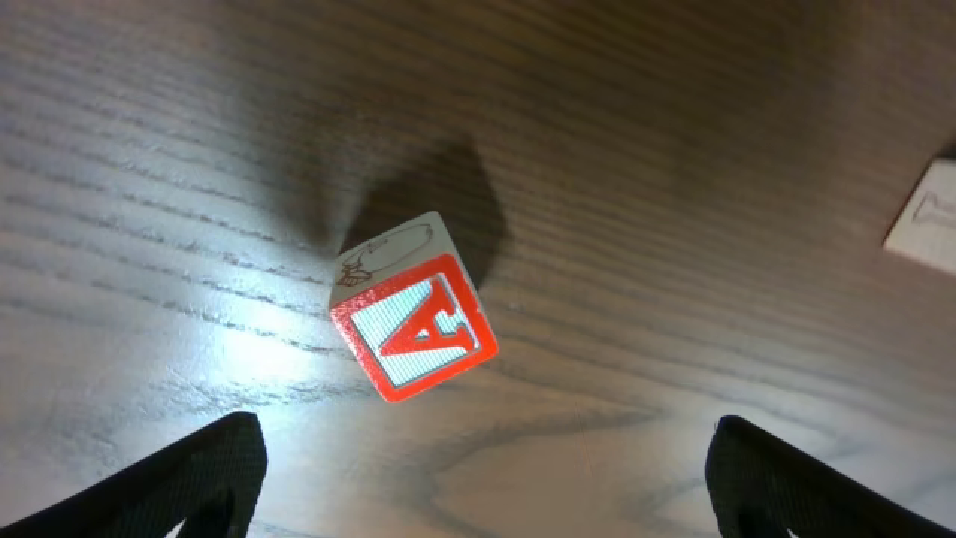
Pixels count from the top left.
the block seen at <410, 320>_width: 3.0 cm
